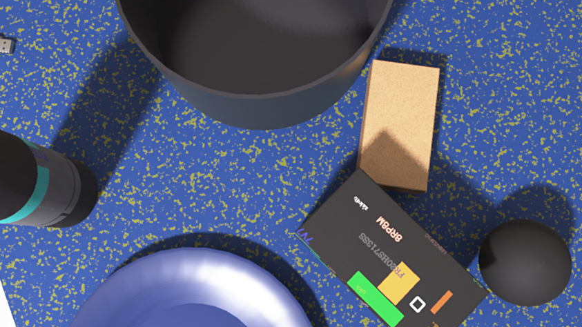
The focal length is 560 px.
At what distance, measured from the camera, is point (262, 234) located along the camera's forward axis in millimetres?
473

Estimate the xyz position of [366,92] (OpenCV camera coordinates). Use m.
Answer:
(0.065, -0.061, 0.480)

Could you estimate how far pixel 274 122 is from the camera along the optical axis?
17.92 inches

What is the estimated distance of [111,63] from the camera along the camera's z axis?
49.5 cm

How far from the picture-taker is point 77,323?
1.460 feet

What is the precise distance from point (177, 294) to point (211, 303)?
0.028m

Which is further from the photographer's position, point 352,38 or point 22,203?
point 352,38

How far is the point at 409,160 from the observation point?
45.2cm

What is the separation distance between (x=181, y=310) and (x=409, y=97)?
0.838ft

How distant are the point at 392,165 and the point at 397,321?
4.99 inches

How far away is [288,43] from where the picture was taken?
1.617ft

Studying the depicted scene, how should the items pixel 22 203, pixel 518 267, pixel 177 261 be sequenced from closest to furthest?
1. pixel 22 203
2. pixel 518 267
3. pixel 177 261

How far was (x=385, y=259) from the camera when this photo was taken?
38.8 cm

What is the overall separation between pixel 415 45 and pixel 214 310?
285 millimetres

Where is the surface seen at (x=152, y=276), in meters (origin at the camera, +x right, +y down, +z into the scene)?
(-0.112, 0.091, 0.454)

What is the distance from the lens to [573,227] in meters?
0.472
